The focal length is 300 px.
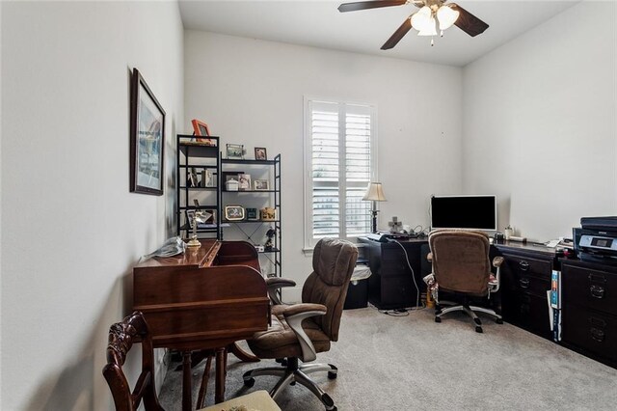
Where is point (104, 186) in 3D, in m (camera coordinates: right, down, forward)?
(-0.76, -0.07, 1.11)

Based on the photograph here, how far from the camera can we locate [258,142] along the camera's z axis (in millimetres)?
3621

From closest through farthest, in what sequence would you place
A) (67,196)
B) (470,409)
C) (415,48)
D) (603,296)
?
(67,196)
(470,409)
(603,296)
(415,48)

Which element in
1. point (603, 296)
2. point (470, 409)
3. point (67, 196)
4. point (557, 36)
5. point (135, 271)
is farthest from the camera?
point (557, 36)

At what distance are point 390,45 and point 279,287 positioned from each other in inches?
93.2

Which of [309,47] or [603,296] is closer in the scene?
[603,296]

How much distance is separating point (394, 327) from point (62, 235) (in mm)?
2942

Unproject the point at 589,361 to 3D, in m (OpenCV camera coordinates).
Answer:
(2.22, 1.23, 2.36)

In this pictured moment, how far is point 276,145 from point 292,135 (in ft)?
0.80

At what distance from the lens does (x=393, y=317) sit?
10.8 feet

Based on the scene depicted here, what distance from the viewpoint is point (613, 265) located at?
2.27m

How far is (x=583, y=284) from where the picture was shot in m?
2.45

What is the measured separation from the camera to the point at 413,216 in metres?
4.24

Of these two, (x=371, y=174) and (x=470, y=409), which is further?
(x=371, y=174)

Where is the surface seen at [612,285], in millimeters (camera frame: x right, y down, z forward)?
(2313, 605, 2271)

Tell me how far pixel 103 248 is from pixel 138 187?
472 mm

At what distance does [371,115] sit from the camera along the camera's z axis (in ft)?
13.4

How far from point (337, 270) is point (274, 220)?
151 cm

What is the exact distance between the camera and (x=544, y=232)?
3307 mm

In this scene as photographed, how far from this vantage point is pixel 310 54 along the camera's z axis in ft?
12.5

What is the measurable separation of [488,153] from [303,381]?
3709mm

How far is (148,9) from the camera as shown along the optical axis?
1.75 metres

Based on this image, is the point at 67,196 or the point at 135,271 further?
the point at 135,271
